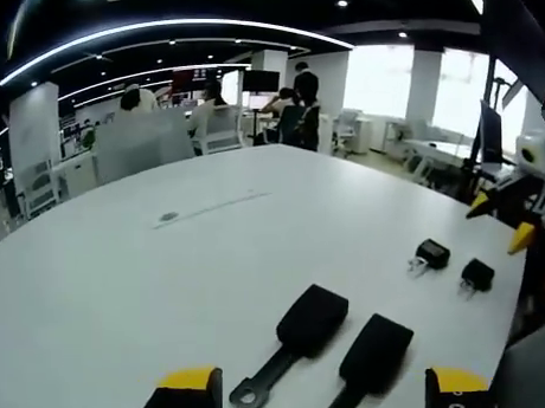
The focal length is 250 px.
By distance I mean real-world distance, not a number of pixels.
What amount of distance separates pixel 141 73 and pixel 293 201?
22.129 feet

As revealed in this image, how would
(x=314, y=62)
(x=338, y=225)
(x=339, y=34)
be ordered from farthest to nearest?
(x=314, y=62), (x=339, y=34), (x=338, y=225)

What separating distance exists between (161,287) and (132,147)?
2.947 feet

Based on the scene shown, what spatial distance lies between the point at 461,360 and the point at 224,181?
696 millimetres

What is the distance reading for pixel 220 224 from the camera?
19.19 inches

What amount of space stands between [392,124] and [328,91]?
6.554 feet

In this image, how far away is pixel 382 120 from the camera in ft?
14.288

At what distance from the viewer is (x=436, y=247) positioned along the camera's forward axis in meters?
0.342

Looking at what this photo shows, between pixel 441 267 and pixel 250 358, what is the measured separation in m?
0.329

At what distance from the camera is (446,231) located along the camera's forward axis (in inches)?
17.56

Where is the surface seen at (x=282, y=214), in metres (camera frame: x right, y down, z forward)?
(0.021, 0.022, 0.517)

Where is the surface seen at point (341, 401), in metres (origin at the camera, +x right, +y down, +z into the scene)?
(0.053, 0.171, 0.162)

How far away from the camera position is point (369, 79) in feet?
15.234

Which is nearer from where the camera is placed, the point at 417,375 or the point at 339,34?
the point at 417,375

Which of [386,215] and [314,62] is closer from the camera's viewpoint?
[386,215]

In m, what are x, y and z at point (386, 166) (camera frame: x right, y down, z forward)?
(1.778, -0.657, 3.673)

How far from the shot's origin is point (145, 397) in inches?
6.67

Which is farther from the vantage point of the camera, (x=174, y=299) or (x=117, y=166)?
(x=117, y=166)

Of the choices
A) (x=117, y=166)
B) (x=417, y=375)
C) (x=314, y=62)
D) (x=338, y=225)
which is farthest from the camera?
(x=314, y=62)

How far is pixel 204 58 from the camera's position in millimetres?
5728

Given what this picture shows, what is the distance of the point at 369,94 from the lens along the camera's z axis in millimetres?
4710

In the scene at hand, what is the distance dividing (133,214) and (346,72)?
575.4 centimetres

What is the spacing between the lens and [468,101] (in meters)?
3.094
